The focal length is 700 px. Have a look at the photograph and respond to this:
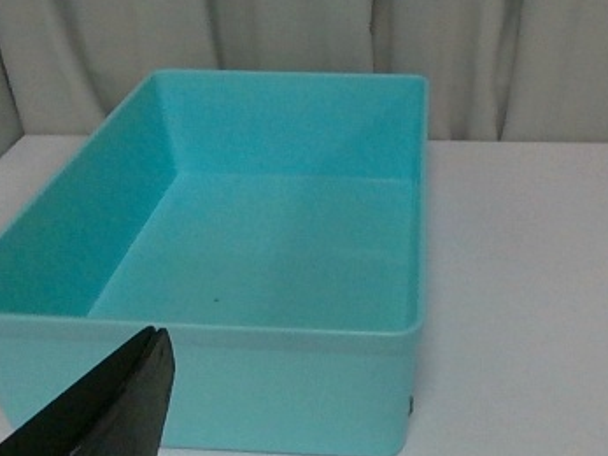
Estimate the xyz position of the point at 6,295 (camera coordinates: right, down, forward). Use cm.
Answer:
(-16.5, 3.7, 41.2)

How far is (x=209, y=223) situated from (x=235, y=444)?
235 mm

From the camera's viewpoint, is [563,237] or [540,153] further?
[540,153]

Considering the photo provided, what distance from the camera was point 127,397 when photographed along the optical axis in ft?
0.29

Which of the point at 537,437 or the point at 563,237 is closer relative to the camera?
the point at 537,437

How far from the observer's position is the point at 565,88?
620 mm

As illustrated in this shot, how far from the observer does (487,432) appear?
0.40 metres

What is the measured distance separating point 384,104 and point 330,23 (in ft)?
0.29

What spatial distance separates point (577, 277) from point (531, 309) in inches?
2.34

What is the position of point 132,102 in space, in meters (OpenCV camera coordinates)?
(-0.137, -0.101, 0.575)

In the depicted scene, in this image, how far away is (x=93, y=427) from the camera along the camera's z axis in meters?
0.08

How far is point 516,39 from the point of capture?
23.98 inches

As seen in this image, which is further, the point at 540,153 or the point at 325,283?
the point at 540,153

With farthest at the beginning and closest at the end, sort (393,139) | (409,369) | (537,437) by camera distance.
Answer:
(393,139)
(537,437)
(409,369)

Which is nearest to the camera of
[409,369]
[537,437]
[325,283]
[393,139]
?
[409,369]

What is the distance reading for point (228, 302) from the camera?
50.9 cm

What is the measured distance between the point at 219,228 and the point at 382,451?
10.20 inches

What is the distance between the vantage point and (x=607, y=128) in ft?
2.09

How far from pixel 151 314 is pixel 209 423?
130 millimetres

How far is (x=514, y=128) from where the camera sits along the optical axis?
65.4 centimetres

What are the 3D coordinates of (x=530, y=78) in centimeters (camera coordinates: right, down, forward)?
(20.8, -13.8, 62.0)

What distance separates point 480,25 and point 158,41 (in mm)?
288

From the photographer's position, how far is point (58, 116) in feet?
2.29
